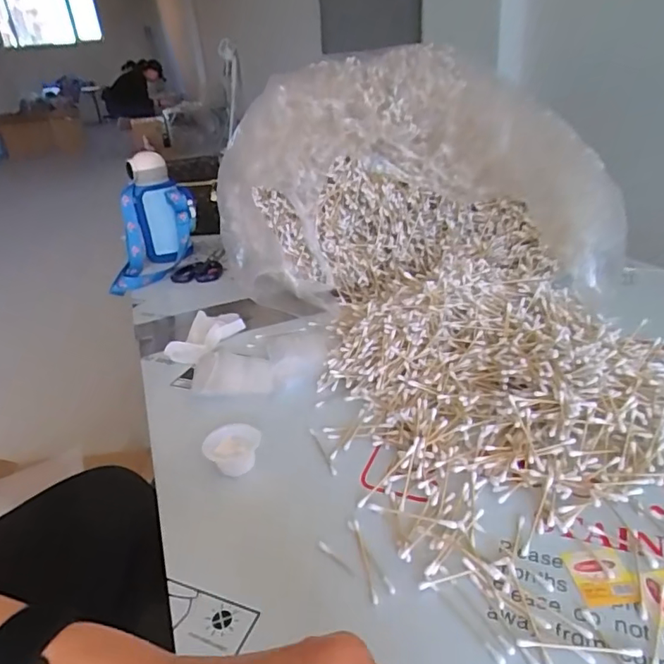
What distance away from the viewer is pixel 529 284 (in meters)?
0.630

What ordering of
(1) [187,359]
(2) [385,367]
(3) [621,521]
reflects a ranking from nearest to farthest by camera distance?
(3) [621,521] < (2) [385,367] < (1) [187,359]

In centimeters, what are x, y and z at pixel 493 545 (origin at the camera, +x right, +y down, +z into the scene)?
(12.4, 16.3, 39.9)

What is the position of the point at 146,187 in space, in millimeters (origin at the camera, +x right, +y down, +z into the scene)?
(-355, -275, 998)

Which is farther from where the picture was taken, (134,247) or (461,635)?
(134,247)

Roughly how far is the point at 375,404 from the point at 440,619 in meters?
0.233

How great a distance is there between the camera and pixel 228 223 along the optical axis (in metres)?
0.797

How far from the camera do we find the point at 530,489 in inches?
17.28

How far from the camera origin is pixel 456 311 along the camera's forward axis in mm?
613

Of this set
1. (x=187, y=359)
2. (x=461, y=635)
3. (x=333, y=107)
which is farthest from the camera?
(x=333, y=107)

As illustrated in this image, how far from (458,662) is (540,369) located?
28.0 cm

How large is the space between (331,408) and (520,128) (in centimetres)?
51.0

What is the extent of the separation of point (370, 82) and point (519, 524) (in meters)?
0.671

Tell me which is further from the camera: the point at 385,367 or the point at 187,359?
the point at 187,359

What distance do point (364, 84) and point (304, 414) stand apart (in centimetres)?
53.7

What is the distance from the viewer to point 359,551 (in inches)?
16.07

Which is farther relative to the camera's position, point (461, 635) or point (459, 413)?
point (459, 413)

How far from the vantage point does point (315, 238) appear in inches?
29.45

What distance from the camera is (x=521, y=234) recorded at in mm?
765

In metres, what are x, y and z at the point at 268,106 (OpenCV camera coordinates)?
(-0.098, -0.348, 0.805)

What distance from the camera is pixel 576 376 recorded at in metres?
0.509

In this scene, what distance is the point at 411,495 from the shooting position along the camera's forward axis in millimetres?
453

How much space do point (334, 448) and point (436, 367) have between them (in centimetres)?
15.5
